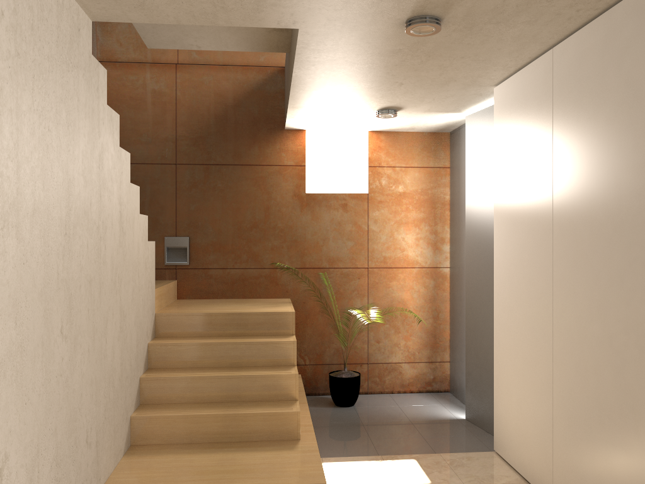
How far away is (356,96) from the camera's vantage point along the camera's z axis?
410 centimetres

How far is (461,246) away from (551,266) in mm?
2066

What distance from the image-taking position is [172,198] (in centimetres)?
518

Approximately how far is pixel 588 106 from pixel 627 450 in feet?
5.16

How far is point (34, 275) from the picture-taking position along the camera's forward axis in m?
2.04

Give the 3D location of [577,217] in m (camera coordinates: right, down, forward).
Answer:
(1.27, -0.12, 2.78)

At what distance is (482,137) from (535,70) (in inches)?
45.6

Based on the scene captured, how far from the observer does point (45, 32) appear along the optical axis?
2.13m

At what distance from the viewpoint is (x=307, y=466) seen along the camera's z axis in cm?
313

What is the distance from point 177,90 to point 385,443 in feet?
11.7

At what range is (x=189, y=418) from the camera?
348cm

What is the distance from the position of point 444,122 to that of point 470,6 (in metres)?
2.49

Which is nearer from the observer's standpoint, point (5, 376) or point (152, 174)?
point (5, 376)

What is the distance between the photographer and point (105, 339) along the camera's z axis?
2.92 metres

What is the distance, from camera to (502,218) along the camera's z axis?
3669 millimetres

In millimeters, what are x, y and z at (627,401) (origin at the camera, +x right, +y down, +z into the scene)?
(1307, 682, 2397)

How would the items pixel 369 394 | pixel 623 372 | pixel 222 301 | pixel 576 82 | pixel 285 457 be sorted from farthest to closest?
pixel 369 394 > pixel 222 301 > pixel 285 457 > pixel 576 82 > pixel 623 372

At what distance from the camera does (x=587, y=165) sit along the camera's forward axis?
2691 mm

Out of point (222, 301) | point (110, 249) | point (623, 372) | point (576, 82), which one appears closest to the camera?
point (623, 372)

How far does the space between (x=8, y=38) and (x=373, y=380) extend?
14.2ft

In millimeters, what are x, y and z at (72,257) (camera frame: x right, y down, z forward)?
(-1088, 67, 2427)

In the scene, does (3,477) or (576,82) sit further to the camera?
(576,82)

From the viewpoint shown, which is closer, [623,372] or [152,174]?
[623,372]
